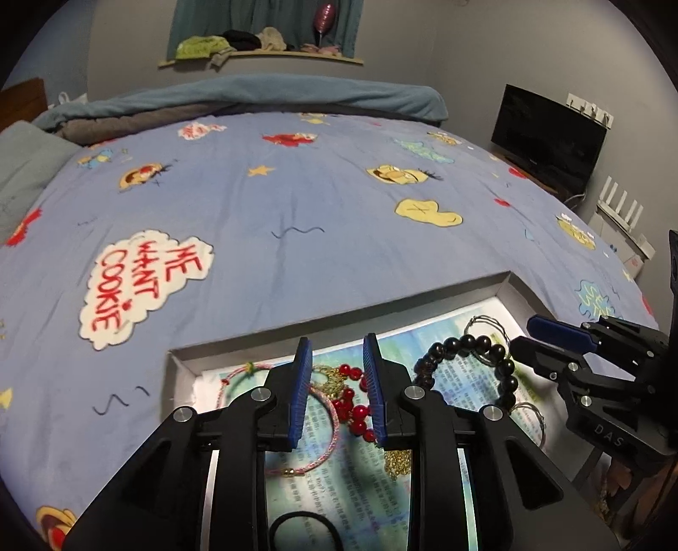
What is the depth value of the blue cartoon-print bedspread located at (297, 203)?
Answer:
Along the camera's viewing axis, the blue cartoon-print bedspread located at (297, 203) is 12.8 inches out.
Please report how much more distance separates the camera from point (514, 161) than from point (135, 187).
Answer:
Relative to point (135, 187), point (514, 161) is further back by 35.1 inches.
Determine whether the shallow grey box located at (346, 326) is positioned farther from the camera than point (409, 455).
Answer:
yes
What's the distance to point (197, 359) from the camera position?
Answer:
From the lens, point (197, 359) is about 5.6 inches away.
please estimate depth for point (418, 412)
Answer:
The distance from the camera to point (418, 412) is 2.7 inches.
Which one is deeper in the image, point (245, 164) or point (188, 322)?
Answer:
Of point (188, 322) and point (245, 164), the one sitting further away is point (245, 164).
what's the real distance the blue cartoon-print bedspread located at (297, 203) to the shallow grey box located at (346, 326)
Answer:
The shallow grey box located at (346, 326) lies at a distance from the blue cartoon-print bedspread located at (297, 203) of about 8.2 inches.
